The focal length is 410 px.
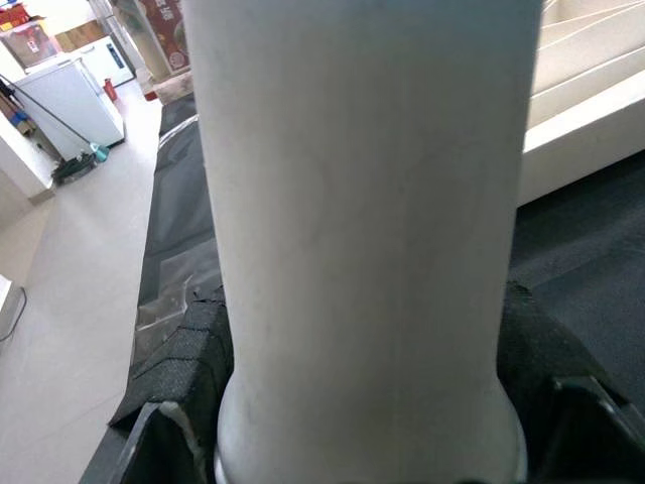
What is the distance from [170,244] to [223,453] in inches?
13.01

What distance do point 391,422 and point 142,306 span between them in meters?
0.298

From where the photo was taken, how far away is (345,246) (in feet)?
0.171

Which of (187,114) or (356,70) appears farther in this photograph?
(187,114)

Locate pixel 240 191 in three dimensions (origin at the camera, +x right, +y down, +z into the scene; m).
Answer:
(-0.011, -0.007, 0.054)

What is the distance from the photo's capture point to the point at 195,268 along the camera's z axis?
324 millimetres

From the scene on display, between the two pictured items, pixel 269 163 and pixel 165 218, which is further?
pixel 165 218

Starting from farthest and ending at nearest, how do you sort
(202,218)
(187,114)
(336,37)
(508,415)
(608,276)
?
(187,114) → (202,218) → (608,276) → (508,415) → (336,37)

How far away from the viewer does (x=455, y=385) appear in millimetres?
58

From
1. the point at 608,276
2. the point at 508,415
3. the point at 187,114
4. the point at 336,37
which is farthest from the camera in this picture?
the point at 187,114

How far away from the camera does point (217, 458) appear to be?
66 mm

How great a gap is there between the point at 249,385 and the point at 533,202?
0.231m

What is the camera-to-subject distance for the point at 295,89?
4.5 centimetres

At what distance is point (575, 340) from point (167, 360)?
67 millimetres

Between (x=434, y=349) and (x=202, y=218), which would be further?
(x=202, y=218)

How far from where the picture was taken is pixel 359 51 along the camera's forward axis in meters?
0.043

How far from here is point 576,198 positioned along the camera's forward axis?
233mm

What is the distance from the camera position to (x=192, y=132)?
59.6 cm

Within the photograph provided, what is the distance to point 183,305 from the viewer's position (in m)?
0.293

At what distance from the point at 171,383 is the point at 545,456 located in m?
0.058

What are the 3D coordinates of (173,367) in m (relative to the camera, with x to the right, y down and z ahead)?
(-0.024, 0.020, 0.065)

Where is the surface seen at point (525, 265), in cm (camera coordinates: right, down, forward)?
(10.4, 1.2, 21.2)
